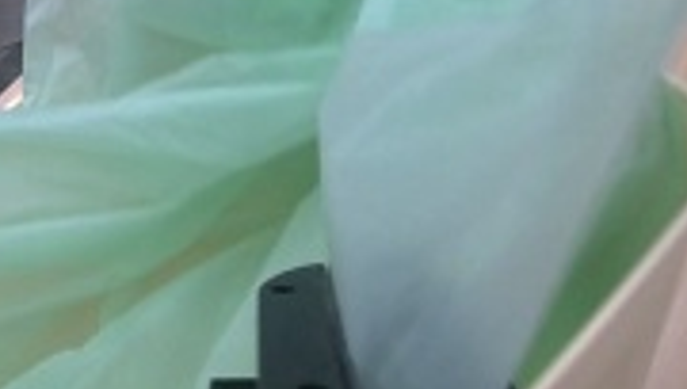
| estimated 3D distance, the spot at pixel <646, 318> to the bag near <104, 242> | 128 millimetres |
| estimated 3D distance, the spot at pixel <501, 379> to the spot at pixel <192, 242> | 138 millimetres |
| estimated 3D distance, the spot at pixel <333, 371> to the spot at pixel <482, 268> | 20 millimetres |
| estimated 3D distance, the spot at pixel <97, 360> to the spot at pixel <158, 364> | 16 millimetres |
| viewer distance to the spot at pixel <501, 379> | 83 millimetres |
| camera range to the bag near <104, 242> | 208 millimetres |
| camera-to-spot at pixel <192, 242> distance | 209 millimetres |
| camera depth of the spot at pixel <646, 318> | 167 millimetres |
